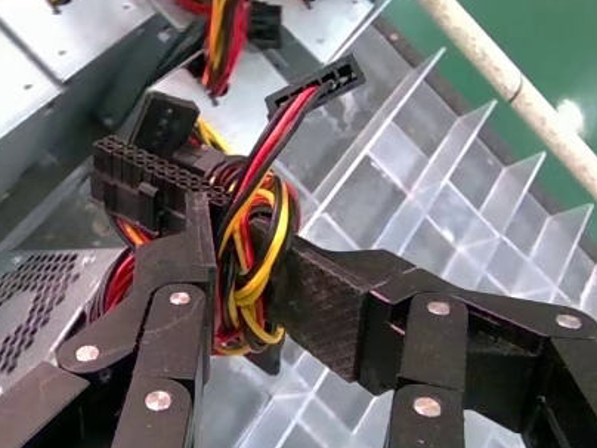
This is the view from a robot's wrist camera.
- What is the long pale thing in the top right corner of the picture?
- A pipe or tube
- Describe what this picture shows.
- A black two-fingered gripper is holding a bundle of red, yellow and black cables with black connectors, with metal cases and a clear divided plastic crate around it.
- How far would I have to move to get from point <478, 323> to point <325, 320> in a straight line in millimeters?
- The 3D distance between point <478, 323> and point <325, 320> comes to 31 mm.
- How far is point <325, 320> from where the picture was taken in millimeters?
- Along the camera's viewing axis, point <325, 320> is 142 mm out.
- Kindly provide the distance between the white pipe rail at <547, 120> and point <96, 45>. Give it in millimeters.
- The estimated distance from point <96, 45> to the white pipe rail at <547, 120> is 469 mm.
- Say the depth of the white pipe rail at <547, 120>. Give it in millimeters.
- The estimated depth of the white pipe rail at <547, 120> from the camera is 666 mm.
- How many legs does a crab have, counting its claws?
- Ten
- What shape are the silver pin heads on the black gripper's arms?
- Round
